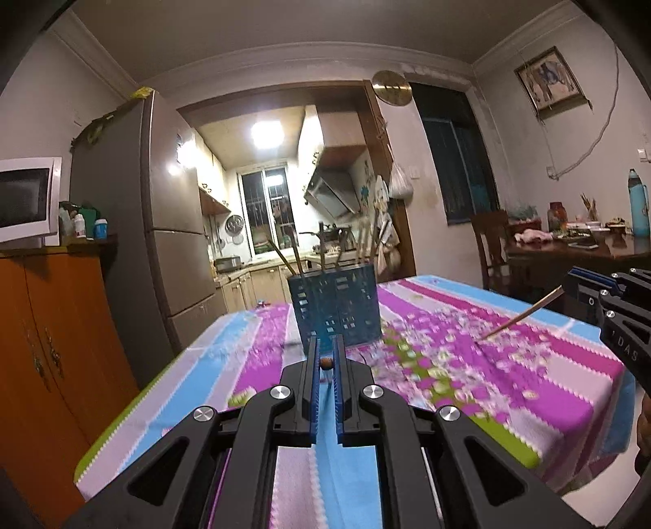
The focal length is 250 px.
nearest to cam (the blue holder at (335, 308)|the spot at (123, 370)) ... the blue holder at (335, 308)
estimated depth of the spot at (429, 239) ... 1.69 m
closest between the spot at (421, 267) and the spot at (271, 288) ... the spot at (421, 267)
line length the blue holder at (335, 308) to the spot at (373, 143) ... 1.73 m
the spot at (123, 370) to the spot at (327, 112) straight line ... 2.19 m
3D distance between the spot at (429, 239) and the spot at (421, 267) ... 0.22 m
